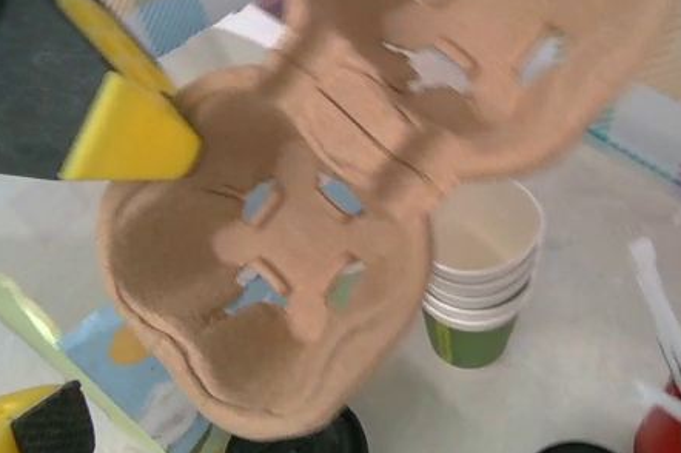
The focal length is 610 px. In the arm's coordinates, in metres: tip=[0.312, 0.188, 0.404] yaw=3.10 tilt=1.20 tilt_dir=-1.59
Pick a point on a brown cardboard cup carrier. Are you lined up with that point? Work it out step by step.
Brown cardboard cup carrier: at (401, 124)
Spot straight below the gripper: below the picture
Error right in the picture ≈ 0.004 m
Error up in the picture ≈ 0.093 m
Picture right, in the arm's axes = (cos(yaw), sin(yaw)) = (cos(3.10), sin(3.10)) = (-0.999, 0.042)
Picture up, in the arm's axes = (-sin(yaw), cos(yaw)) = (-0.042, -0.999)
Move = error right × picture right + error up × picture up = 0.004 × (-0.999, 0.042) + 0.093 × (-0.042, -0.999) = (-0.008, -0.093) m
Target = tip + move = (0.312, 0.188) + (-0.008, -0.093) = (0.304, 0.095) m
Length of the move = √((-0.008)² + (-0.093)²) = 0.093 m
Lined up (within 0.02 m)? 0.093 ≥ 0.02, so no
